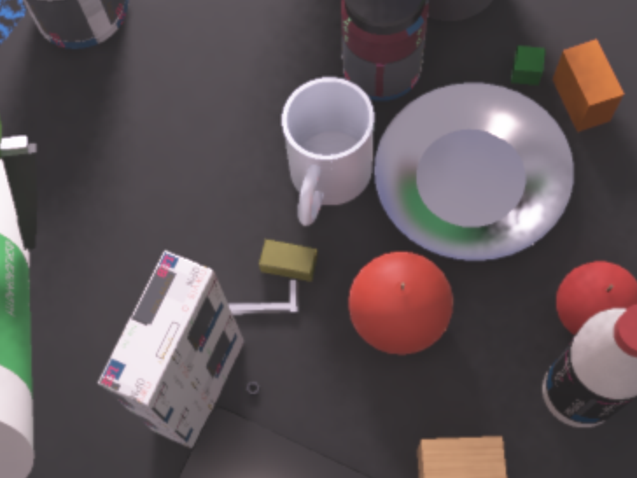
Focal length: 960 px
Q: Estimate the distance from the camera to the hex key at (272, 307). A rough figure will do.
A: 768 millimetres
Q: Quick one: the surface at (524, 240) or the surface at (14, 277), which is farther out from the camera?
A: the surface at (524, 240)
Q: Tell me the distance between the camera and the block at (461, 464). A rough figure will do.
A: 675 millimetres
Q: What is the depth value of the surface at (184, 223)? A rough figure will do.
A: 806 millimetres
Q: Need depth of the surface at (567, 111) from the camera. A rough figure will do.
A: 827 millimetres
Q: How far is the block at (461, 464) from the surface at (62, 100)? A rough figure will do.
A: 470 millimetres
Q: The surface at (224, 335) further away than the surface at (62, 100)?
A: no
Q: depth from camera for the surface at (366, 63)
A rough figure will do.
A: 784 millimetres
